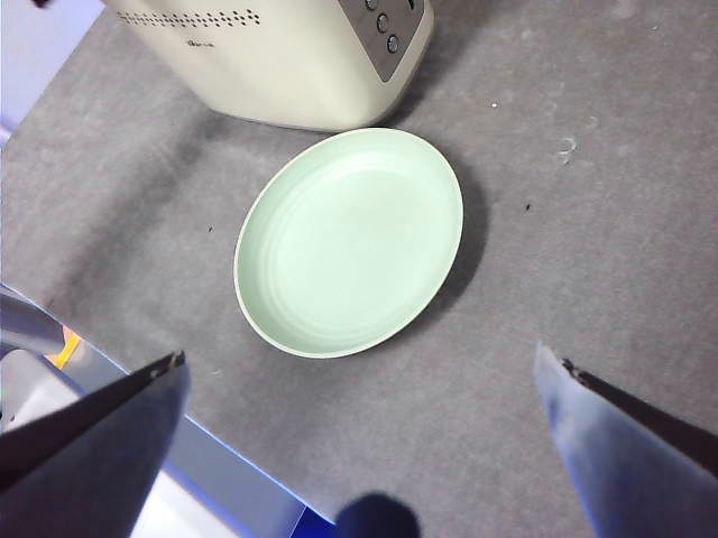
Q: To tap the toaster on the edge nearest to the gripper, which edge should the gripper aim for, left or right as seen by the camera?
A: right
Q: Seen from the wrist camera, if the toaster were carried over to a box held by the gripper, which way would the toaster move, left or right?
A: right
